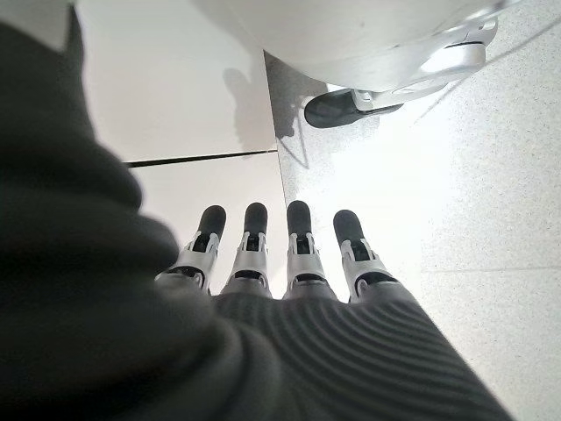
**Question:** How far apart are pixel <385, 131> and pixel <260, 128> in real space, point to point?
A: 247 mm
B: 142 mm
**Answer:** A: 247 mm

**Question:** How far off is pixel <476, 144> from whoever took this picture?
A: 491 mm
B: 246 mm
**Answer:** A: 491 mm

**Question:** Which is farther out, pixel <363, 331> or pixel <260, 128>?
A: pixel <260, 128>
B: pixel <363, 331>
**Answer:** A: pixel <260, 128>

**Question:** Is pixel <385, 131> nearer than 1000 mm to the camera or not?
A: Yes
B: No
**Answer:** A: Yes

